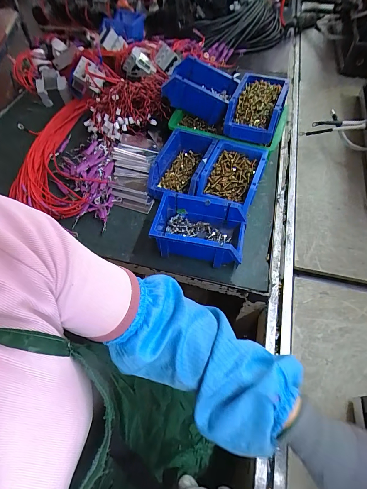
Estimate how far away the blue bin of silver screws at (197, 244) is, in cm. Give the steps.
Opposite edges: (152, 220), (243, 240)
True size ≈ 17.3 cm
Apparent size = √((243 - 152)² + (240 - 220)²) = 93 px
Focal length ≈ 270 px
Depth = focal length × true size / apparent size = 270 × 17.3 / 93 = 50.2 cm
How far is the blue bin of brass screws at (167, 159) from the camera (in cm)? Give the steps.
Opposite edges: (190, 131), (158, 200)
True size ≈ 16.4 cm
Apparent size = √((190 - 158)² + (200 - 131)²) = 76 px
Depth = focal length × true size / apparent size = 270 × 16.4 / 76 = 58.3 cm
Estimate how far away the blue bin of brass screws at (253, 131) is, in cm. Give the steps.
Opposite edges: (265, 75), (247, 142)
True size ≈ 15.6 cm
Apparent size = √((265 - 247)² + (142 - 75)²) = 69 px
Depth = focal length × true size / apparent size = 270 × 15.6 / 69 = 61.0 cm
